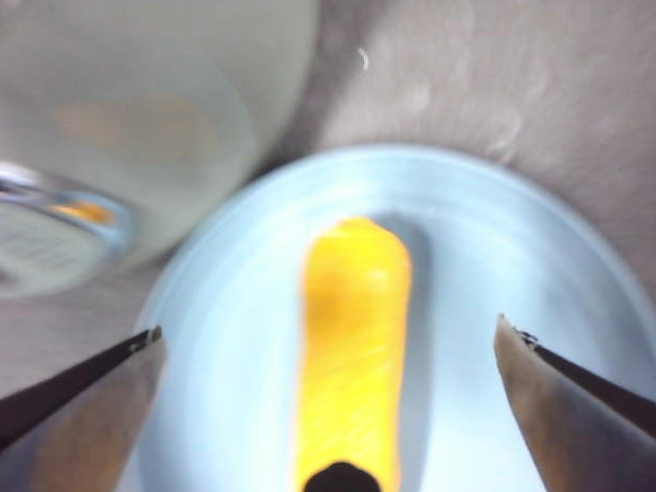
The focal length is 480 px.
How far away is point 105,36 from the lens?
12.9 cm

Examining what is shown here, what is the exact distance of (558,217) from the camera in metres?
0.17

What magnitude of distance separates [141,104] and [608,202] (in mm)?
173

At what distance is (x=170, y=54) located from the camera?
0.477ft

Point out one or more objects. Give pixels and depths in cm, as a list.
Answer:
- steamer (124, 112): 14.6 cm

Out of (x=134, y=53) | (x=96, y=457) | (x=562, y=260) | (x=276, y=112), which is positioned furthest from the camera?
(x=276, y=112)

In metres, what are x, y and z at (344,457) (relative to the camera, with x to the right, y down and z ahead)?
(0.005, 0.071, 0.159)

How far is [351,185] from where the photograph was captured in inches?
7.98

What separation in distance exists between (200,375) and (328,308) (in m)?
0.08

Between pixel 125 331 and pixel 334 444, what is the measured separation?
0.437 feet

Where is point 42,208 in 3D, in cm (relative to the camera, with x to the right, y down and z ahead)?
(-8.7, -1.1, 14.7)

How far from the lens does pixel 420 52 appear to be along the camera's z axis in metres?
0.23

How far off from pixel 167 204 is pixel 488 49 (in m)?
0.15

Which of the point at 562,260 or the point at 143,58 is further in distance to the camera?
the point at 562,260

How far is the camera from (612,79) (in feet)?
0.64

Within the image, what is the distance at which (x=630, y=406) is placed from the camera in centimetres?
9.0

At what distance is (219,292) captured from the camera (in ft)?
0.71
